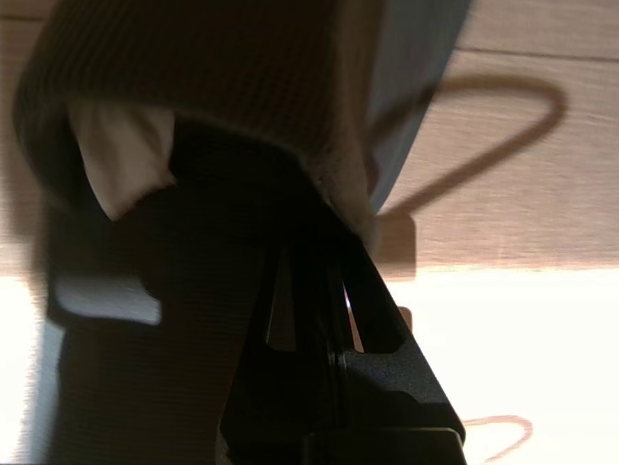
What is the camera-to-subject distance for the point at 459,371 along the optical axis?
0.562 feet

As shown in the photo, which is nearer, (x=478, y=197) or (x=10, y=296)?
(x=10, y=296)

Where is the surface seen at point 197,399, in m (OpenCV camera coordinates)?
(-0.036, 0.053, 0.142)

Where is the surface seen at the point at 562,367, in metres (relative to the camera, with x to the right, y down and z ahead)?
(0.099, 0.053, 0.185)

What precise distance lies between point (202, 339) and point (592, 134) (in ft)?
0.495

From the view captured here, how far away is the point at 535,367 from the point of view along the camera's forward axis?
0.594ft

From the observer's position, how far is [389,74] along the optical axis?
0.132m

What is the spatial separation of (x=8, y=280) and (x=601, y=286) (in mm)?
210

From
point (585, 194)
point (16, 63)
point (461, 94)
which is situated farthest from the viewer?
point (585, 194)

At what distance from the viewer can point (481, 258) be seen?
0.535 ft

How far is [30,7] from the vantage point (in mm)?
118

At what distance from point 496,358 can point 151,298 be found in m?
0.128

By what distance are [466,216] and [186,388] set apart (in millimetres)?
110

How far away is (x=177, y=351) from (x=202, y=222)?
43 mm

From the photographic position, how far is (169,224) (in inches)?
5.29

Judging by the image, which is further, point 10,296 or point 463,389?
point 463,389

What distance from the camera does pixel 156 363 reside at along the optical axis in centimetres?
14.3

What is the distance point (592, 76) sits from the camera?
6.24 inches

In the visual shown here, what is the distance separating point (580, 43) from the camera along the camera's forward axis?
15.4 centimetres

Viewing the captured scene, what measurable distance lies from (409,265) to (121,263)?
94 millimetres

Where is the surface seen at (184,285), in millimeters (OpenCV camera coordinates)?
(-39, 17, 139)

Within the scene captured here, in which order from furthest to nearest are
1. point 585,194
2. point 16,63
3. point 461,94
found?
point 585,194, point 461,94, point 16,63
